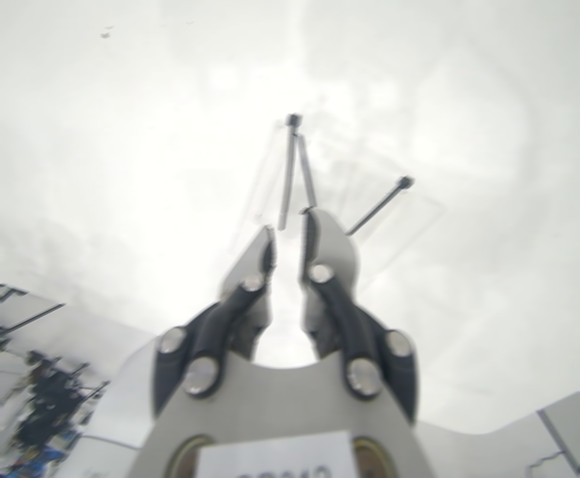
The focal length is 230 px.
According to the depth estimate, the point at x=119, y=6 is 114 millimetres from the camera.
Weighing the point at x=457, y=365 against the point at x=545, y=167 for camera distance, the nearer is the point at x=545, y=167.
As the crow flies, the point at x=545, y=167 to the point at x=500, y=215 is 32 millimetres.
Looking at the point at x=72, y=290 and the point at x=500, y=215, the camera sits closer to the point at x=500, y=215.
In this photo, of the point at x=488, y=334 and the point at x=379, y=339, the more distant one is the point at x=488, y=334.
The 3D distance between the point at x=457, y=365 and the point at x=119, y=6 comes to 387 millimetres.
